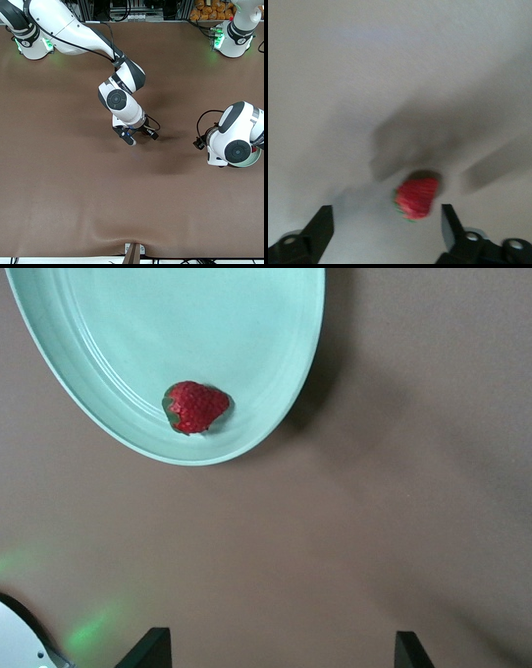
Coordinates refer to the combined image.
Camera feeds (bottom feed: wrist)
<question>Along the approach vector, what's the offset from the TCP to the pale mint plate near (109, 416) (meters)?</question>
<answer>0.100 meters.</answer>
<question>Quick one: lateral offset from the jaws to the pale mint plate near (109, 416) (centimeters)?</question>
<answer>Left: 12.3 centimeters.</answer>
